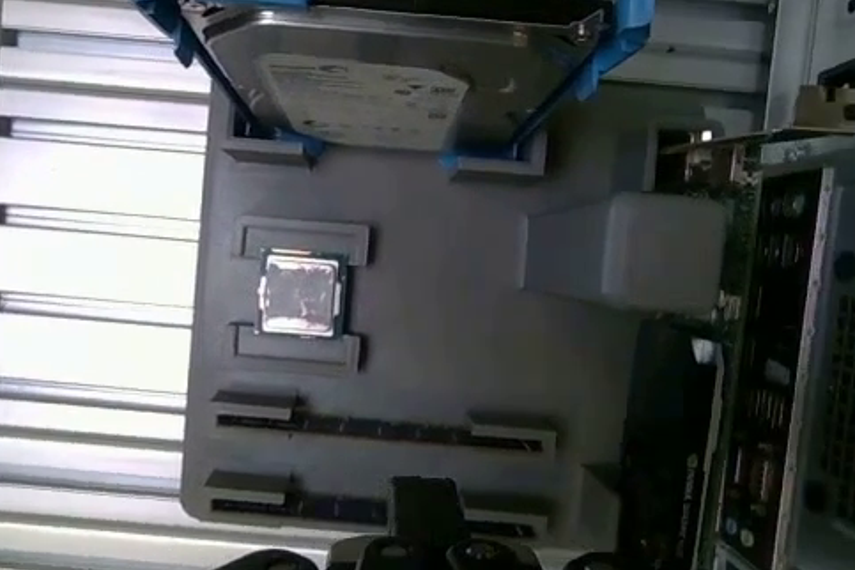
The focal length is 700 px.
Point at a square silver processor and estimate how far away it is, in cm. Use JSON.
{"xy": [303, 284], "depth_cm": 29.5}
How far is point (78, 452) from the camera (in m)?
0.32
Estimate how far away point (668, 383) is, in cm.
25.3
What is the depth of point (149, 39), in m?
0.31
